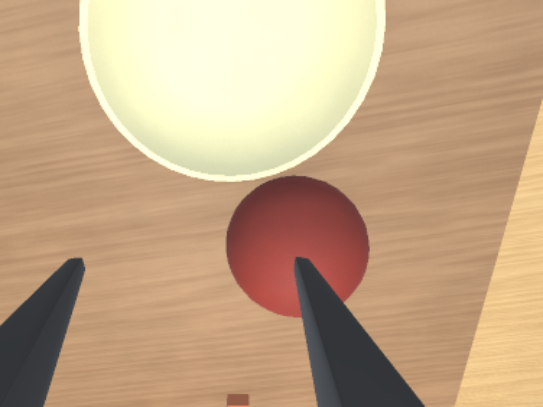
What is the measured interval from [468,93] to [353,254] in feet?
0.315

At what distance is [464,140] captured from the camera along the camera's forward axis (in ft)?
0.665

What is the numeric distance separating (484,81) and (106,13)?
0.167m

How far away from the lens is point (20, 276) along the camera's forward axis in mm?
221

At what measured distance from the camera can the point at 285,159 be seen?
6.75 inches

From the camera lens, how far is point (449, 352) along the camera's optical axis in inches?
12.15

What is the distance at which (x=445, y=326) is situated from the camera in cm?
29.0

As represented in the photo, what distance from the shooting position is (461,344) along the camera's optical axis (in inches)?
11.94

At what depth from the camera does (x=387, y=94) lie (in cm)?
18.3

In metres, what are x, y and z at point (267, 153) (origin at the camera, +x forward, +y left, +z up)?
(0.174, 0.003, 0.023)

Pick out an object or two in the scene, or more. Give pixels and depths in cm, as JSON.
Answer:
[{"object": "bowl", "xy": [231, 18], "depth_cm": 15.1}, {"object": "ball", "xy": [290, 233], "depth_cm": 15.4}]

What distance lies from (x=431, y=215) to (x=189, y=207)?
13.6 cm

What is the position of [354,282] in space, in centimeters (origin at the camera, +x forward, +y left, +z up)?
(16.6, -3.3, -3.3)

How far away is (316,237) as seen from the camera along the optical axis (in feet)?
0.504
